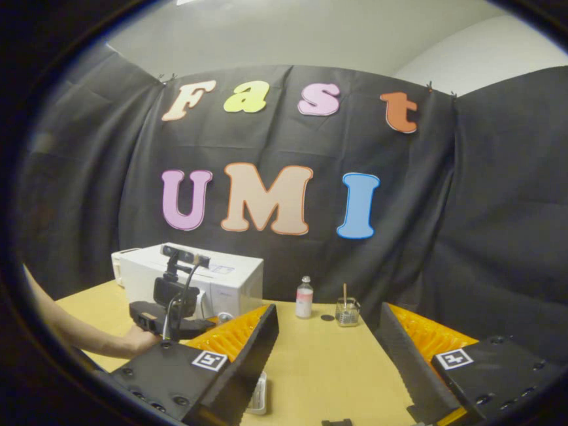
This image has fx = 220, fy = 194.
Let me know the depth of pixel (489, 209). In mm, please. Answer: 483 mm.
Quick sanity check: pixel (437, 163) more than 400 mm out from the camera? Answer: Yes.
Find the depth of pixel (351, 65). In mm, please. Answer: 1776 mm.
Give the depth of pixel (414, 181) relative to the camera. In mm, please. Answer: 787 mm.
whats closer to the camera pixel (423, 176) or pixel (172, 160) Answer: Pixel (423, 176).
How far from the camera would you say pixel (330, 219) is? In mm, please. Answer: 874 mm.
